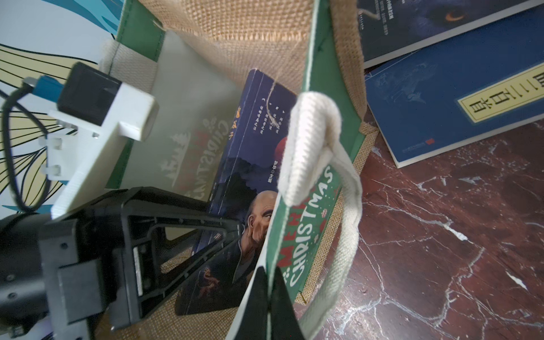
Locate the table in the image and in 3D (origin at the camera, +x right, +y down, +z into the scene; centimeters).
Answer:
[441,236], at (19.5, 7.2, 21.4)

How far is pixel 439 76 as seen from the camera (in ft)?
0.74

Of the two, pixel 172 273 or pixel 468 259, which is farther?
pixel 468 259

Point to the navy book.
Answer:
(254,165)

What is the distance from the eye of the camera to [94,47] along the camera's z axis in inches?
11.33

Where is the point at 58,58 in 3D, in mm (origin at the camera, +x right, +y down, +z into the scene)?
(-294, -143, 269)

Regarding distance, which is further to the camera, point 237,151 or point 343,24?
point 237,151

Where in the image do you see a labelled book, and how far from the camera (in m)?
(458, 103), 0.211 m

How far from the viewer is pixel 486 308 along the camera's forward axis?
19.0 cm

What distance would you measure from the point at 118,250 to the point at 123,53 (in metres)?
0.14

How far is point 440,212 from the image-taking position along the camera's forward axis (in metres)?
0.22

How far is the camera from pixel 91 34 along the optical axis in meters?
0.28

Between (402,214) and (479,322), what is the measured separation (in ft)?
0.36

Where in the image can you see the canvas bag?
(320,82)

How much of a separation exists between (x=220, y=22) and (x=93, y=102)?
0.293ft

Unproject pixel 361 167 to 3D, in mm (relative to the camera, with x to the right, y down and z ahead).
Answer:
(129, 1, 262)

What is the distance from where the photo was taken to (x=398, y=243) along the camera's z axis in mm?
232

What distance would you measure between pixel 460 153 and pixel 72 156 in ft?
1.18

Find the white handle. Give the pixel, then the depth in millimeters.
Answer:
(311, 141), 67 millimeters

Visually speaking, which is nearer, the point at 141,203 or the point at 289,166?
the point at 289,166

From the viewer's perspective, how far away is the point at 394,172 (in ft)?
0.80

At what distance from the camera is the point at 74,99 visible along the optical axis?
113 millimetres
